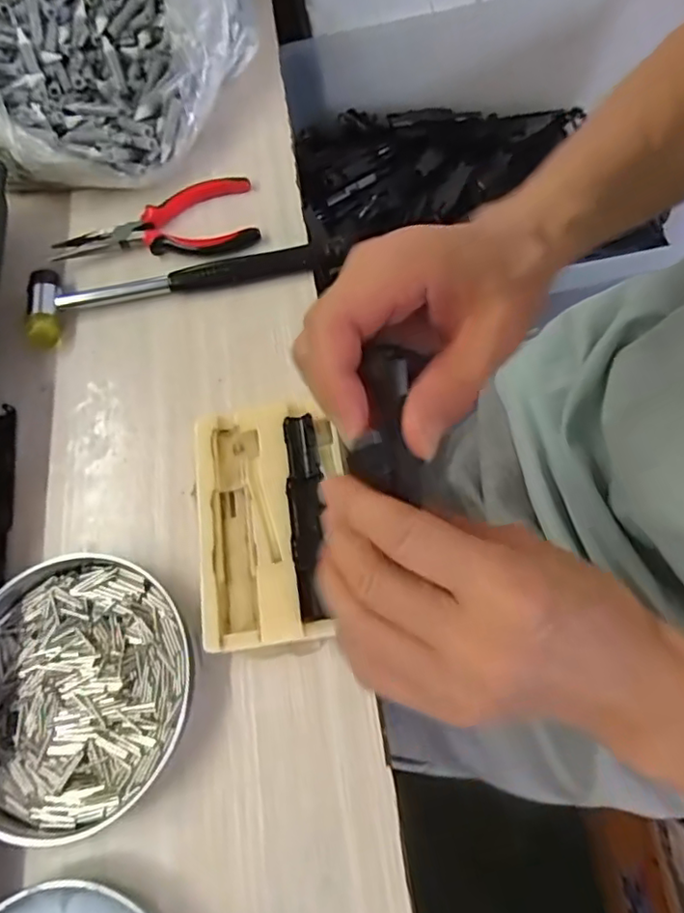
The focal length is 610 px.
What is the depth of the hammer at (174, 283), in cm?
44.3
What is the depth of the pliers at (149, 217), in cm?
47.0
